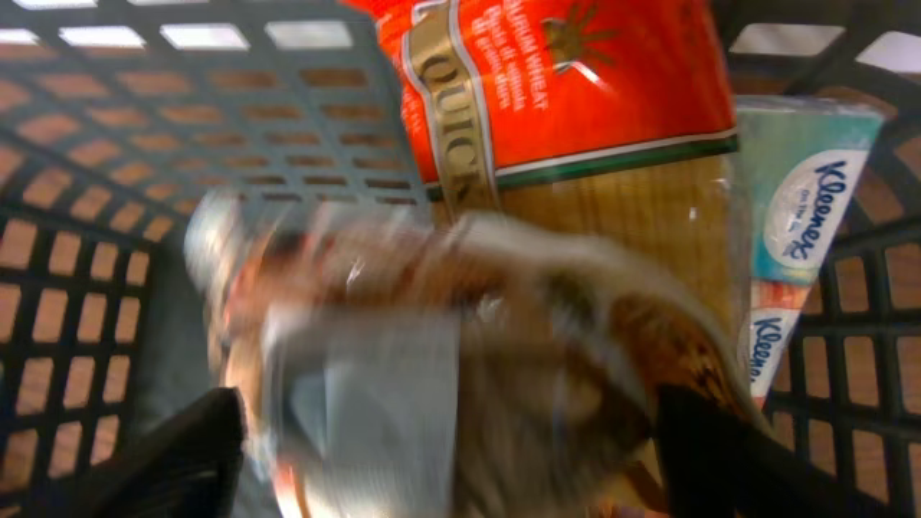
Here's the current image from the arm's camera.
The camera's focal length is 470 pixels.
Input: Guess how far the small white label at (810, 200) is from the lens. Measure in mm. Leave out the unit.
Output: 134
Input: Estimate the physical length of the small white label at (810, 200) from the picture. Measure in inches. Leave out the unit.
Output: 1.4
